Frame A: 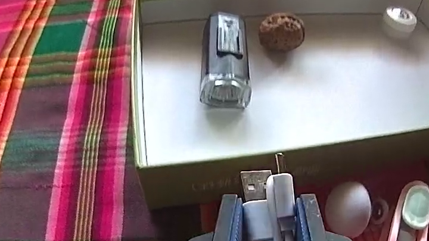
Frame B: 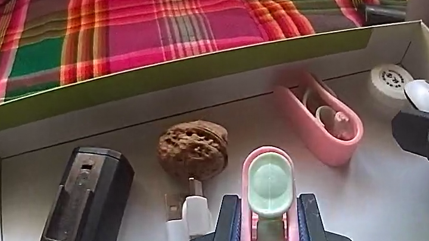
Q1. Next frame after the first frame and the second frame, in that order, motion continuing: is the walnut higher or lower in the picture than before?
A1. Lower

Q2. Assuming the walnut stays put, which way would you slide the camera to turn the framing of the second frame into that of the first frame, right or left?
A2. Left

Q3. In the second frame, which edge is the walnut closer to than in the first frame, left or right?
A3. Left

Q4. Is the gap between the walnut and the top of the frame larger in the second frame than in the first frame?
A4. Yes

